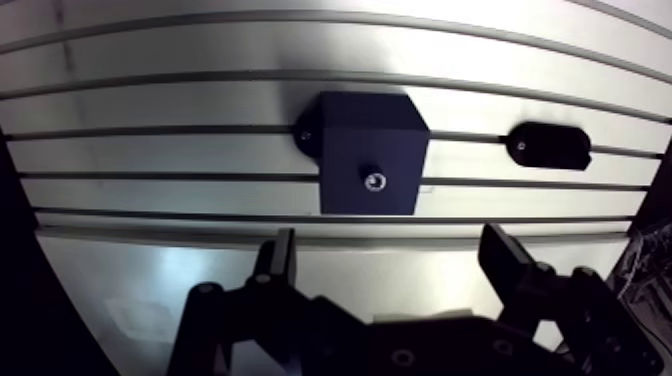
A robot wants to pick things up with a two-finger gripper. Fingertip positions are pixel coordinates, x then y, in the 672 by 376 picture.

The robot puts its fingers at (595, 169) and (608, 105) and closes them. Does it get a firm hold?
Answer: No

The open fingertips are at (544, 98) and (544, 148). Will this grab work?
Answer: No

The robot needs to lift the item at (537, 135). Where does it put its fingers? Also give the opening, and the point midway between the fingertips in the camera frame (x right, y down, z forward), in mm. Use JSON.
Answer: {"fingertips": [[528, 178], [572, 115]], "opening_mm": 81, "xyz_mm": [228, -44, 331]}

